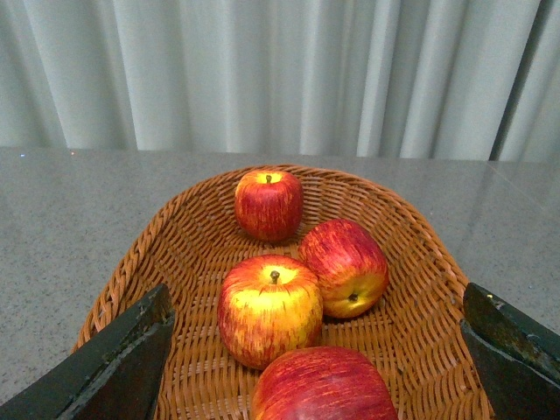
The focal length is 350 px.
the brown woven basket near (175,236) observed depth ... 12.2 in
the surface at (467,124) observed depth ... 24.0 in
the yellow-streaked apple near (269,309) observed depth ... 8.1 in
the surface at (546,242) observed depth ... 15.6 in
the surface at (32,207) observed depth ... 17.7 in
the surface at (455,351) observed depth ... 8.2 in
